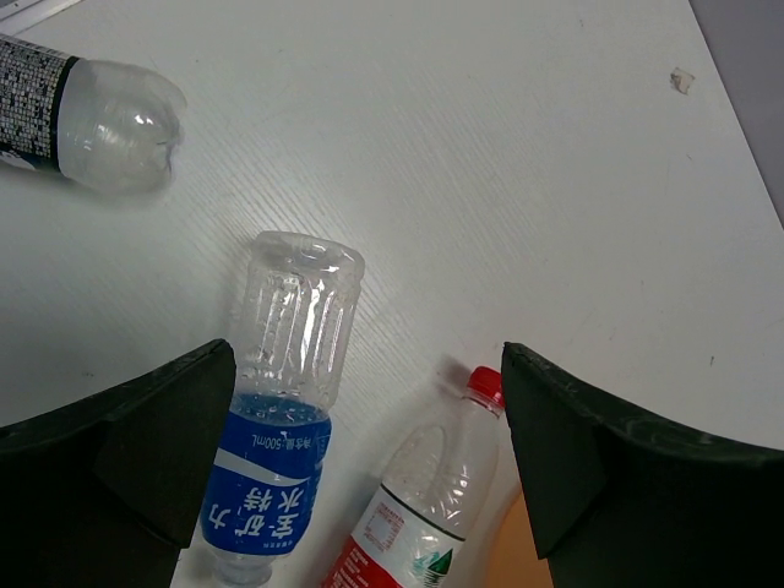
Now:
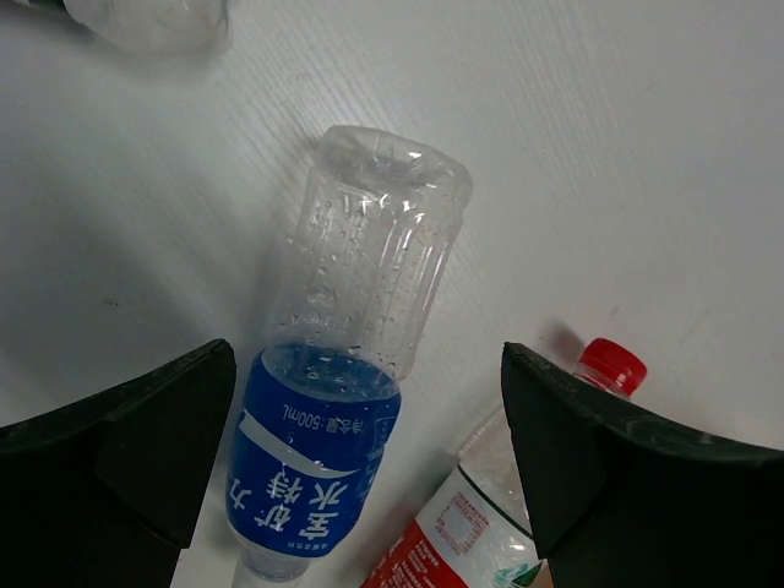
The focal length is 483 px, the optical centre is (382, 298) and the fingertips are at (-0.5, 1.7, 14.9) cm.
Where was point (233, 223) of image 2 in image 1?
[184, 305]
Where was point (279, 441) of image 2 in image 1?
[247, 463]
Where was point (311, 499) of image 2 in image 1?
[279, 504]
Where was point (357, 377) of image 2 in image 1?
[302, 408]
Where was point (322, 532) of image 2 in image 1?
[288, 531]
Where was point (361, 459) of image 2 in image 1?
[311, 469]
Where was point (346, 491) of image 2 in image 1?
[302, 495]
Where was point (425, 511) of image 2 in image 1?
[358, 526]
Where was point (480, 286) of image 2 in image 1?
[382, 336]
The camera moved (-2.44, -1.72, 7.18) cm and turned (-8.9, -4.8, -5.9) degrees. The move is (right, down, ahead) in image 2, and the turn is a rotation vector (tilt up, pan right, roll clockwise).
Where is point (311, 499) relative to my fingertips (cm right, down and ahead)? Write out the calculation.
Match in image 1: (279, 504)
Lens distortion: small
Corrected for the turn = (279, 504) rotated by (8.9, 4.8, 5.9) degrees = (309, 409)
Parallax in y = 409 − 499 = -90 px
Pixels from centre = 409 − 298 = 111 px
Depth = (focal length × move down − pixels from centre × move ahead) ÷ parallax = (483 × (-1.72) − 111 × 7.18) ÷ (-90) = (-830.76 − 796.98) ÷ (-90) = -1627.74 ÷ (-90) = 18.1 cm
Right of the camera = (x − centre x) × depth ÷ focal length = (311 − 382) × 18.1 ÷ 483 = -2.7 cm
Down from the camera = (y − centre y) × depth ÷ focal length = (499 − 298) × 18.1 ÷ 483 = 7.5 cm
Offset = (right, down, depth) − fingertips = (-2.7, 7.5, 18.1) − (-0.5, 1.7, 14.9) = (-2.2, 5.8, 3.2) cm
Between the fingers? no
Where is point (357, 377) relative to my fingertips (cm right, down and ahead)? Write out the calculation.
Match in image 1: (302, 408)
Lens distortion: small
Corrected for the turn = (302, 408) rotated by (8.9, 4.8, 5.9) degrees = (338, 324)
Parallax in y = 324 − 377 = -53 px
Pixels from centre = 324 − 298 = 26 px
Depth = (focal length × move down − pixels from centre × move ahead) ÷ parallax = (483 × (-1.72) − 26 × 7.18) ÷ (-53) = (-830.76 − 186.68) ÷ (-53) = -1017.44 ÷ (-53) = 19.2 cm
Right of the camera = (x − centre x) × depth ÷ focal length = (357 − 382) × 19.2 ÷ 483 = -1.0 cm
Down from the camera = (y − centre y) × depth ÷ focal length = (377 − 298) × 19.2 ÷ 483 = 3.1 cm
Offset = (right, down, depth) − fingertips = (-1.0, 3.1, 19.2) − (-0.5, 1.7, 14.9) = (-0.5, 1.4, 4.3) cm
Between the fingers? no
